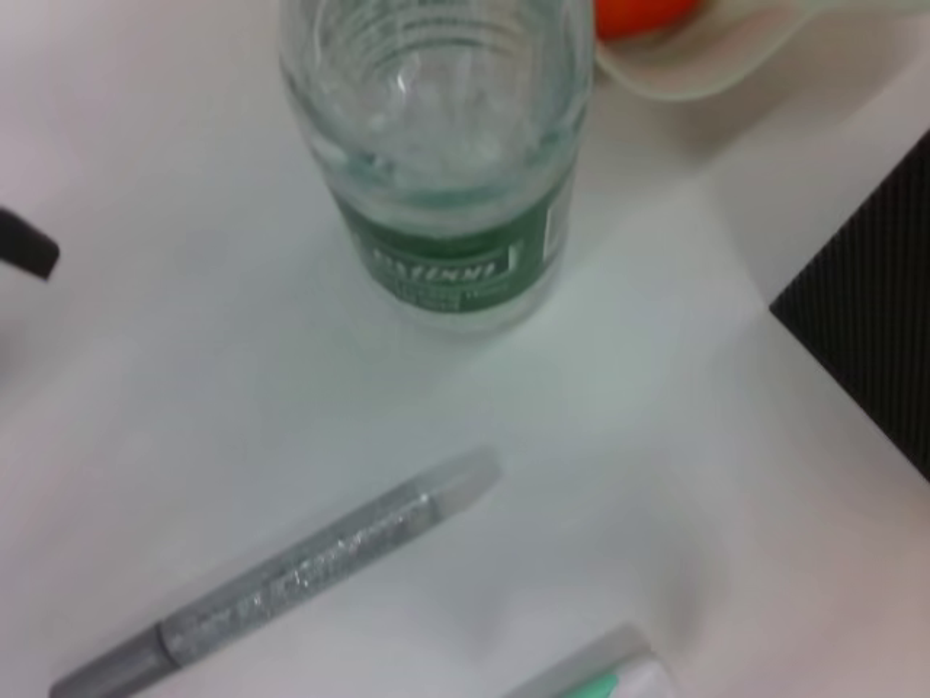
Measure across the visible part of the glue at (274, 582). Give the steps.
Real size ≈ 1.4 cm
Opposite edges: (263, 561), (289, 608)
Apparent size = √((289 − 263)² + (608 − 561)²) = 54 px
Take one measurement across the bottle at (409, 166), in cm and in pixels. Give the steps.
Real size ≈ 5.3 cm
Opposite edges: (318, 166), (574, 166)
Apparent size = 574 − 318 = 256 px
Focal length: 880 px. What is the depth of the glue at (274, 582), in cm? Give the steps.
Depth = focal length × real size / apparent size = 880 × 1.4 / 54 = 22.8 cm
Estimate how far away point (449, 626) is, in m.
0.238
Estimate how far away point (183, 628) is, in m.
0.229
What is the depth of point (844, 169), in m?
0.269
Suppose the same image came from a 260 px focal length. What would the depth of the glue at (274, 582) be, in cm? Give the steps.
Depth = focal length × real size / apparent size = 260 × 1.4 / 54 = 6.7 cm
